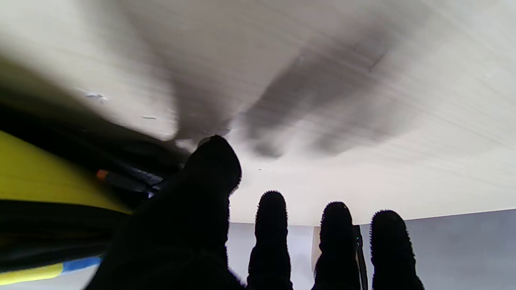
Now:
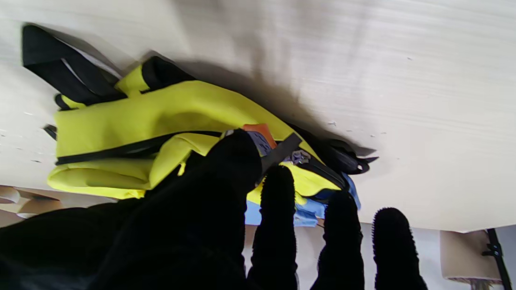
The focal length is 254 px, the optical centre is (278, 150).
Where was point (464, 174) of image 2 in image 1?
[343, 189]
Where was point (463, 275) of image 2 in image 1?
hidden
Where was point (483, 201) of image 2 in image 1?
[358, 210]
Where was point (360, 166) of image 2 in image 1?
hidden
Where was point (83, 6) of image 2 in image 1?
out of view
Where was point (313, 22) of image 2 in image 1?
out of view
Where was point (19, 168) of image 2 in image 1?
out of view
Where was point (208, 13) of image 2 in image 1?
out of view
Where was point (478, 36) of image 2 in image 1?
out of view
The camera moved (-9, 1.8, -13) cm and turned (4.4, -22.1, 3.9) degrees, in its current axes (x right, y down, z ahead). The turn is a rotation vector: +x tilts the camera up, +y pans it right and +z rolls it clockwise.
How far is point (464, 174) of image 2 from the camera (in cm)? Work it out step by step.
Same point in image 1: (343, 189)
Lens distortion: small
Corrected for the turn = (343, 189) rotated by (-4.4, 22.1, -3.9) degrees = (472, 210)
Parallax in y = 210 - 174 = 36 px
Pixels from centre = 210 - 150 = 60 px
Depth = (focal length * move down - pixels from centre * move ahead) / parallax = (254 * 1.8 - 60 * (-13)) / 36 = (457.2 - (-780)) / 36 = 1237.2 / 36 = 34.4 cm
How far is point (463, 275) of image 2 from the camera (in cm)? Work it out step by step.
Same point in image 1: hidden, so can't triangulate
Depth by eye ~ 73.6 cm
